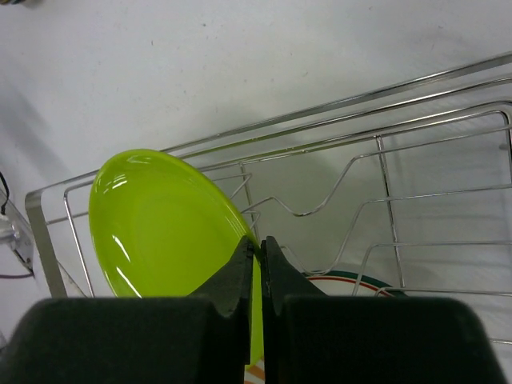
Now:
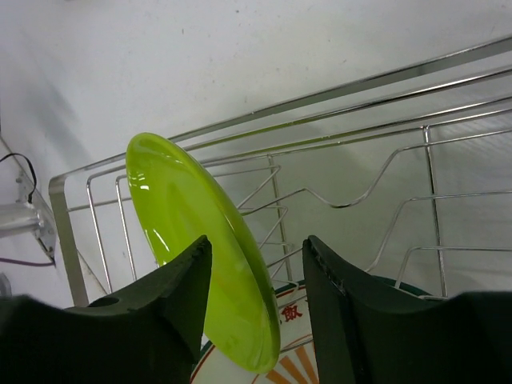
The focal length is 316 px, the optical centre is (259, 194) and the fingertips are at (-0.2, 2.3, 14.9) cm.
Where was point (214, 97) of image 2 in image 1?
[186, 107]
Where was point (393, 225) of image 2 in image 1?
[353, 225]
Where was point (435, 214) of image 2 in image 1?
[391, 214]
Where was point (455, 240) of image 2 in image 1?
[410, 236]
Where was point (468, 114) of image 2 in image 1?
[415, 125]
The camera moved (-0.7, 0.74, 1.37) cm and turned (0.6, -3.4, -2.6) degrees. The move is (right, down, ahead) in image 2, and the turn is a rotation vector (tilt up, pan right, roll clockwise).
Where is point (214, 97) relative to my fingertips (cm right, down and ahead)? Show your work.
Same point in image 1: (186, 107)
Lens distortion: small
Corrected for the turn = (186, 107) rotated by (-0.6, 3.4, 2.6) degrees = (210, 109)
Shift in y = 109 - 97 = 12 px
Pixels from centre = 109 - 194 = -85 px
Depth = (focal length * move down - pixels from centre * move ahead) / shift = (316 * 0.74 - (-85) * 1.37) / 12 = (233.84 - (-116.45)) / 12 = 350.29 / 12 = 29.2 cm
Right of the camera = (x - centre x) * depth / focal length = (214 - 259) * 29.2 / 316 = -4.2 cm
Down from the camera = (y - centre y) * depth / focal length = (97 - 194) * 29.2 / 316 = -9.0 cm
Offset = (right, down, depth) - fingertips = (-4.2, -9.0, 29.2) - (-0.2, 2.3, 14.9) = (-4.0, -11.3, 14.3) cm
Would closing now pinch that exact spot? no
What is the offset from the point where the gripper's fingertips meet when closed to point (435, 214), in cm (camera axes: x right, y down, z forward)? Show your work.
Same point in image 1: (391, 214)
Lens distortion: small
Corrected for the turn = (391, 214) rotated by (-0.6, 3.4, 2.6) degrees = (413, 224)
Shift in x = 413 - 435 = -22 px
Pixels from centre = 413 - 259 = 154 px
Depth = (focal length * move right - pixels from centre * move ahead) / shift = (316 * (-0.7) - 154 * 1.37) / (-22) = (-221.2 - 210.98) / (-22) = -432.18 / (-22) = 19.6 cm
Right of the camera = (x - centre x) * depth / focal length = (435 - 259) * 19.6 / 316 = 10.9 cm
Down from the camera = (y - centre y) * depth / focal length = (214 - 194) * 19.6 / 316 = 1.2 cm
Offset = (right, down, depth) - fingertips = (10.9, 1.2, 19.6) - (-0.2, 2.3, 14.9) = (11.1, -1.1, 4.7) cm
Would closing now pinch that exact spot? no
